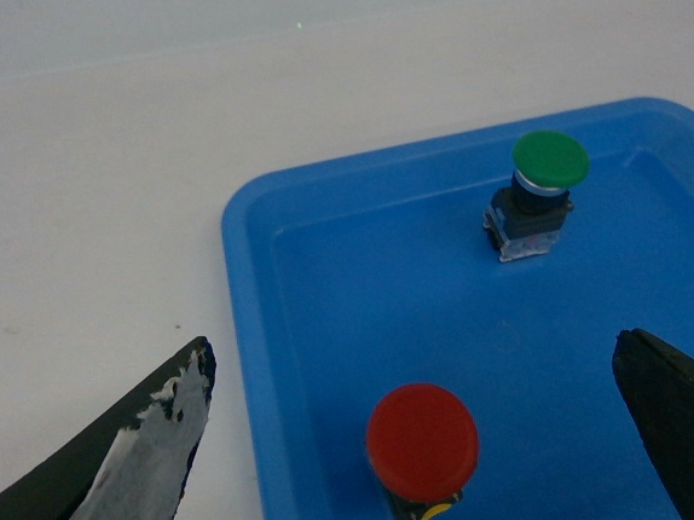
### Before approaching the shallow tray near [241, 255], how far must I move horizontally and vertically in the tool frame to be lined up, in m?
Go 0.08m left and 0.07m down.

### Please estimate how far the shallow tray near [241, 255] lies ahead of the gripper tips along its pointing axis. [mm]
144mm more.

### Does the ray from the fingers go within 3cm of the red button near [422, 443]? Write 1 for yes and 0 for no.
0

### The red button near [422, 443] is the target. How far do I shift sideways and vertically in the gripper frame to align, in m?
It's 0.01m right and 0.07m down.

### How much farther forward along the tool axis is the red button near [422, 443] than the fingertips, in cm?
That'd be 3cm.

